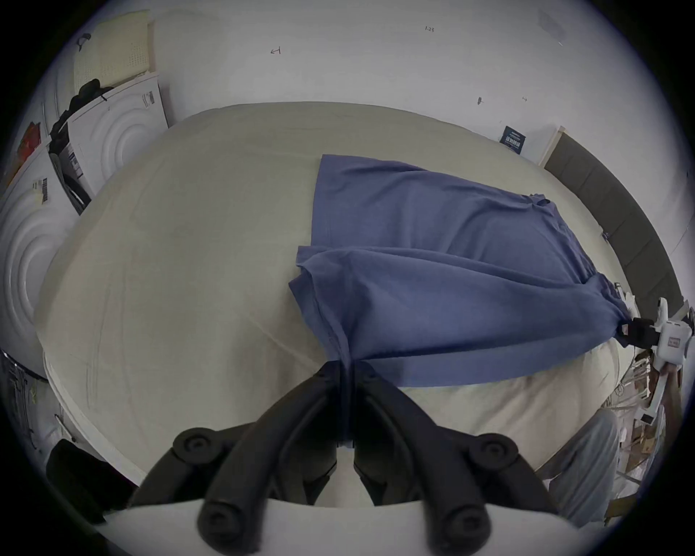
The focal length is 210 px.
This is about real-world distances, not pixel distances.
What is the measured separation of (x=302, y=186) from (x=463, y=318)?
238 millimetres

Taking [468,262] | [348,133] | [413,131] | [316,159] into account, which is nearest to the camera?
[468,262]

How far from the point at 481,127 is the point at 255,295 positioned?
1.269 m

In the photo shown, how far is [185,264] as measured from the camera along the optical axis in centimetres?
17.0

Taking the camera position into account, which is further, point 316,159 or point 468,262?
point 316,159

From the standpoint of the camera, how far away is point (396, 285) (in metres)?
0.163

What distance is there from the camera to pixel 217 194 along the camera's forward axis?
23.0cm

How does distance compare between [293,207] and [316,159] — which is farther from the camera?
[316,159]

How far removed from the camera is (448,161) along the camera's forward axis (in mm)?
365

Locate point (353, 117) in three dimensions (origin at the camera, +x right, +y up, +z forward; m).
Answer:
(0.015, 0.485, 0.495)

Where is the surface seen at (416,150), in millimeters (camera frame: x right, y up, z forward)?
(145, 274, 368)

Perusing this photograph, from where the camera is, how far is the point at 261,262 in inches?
7.08

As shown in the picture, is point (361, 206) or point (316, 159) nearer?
point (361, 206)

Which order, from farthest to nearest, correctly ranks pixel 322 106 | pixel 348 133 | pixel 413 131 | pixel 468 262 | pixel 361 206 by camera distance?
pixel 322 106
pixel 413 131
pixel 348 133
pixel 361 206
pixel 468 262

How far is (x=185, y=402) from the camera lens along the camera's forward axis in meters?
0.113

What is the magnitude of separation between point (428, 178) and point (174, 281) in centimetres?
34.6

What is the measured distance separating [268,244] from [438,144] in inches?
20.17

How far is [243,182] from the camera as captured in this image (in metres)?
0.246

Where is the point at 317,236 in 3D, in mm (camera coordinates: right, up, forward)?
(-30, 42, 199)

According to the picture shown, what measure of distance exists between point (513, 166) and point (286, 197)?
30.82 inches

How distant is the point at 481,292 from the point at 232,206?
11.55 inches

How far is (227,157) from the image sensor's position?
294 mm

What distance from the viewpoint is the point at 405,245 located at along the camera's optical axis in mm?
197
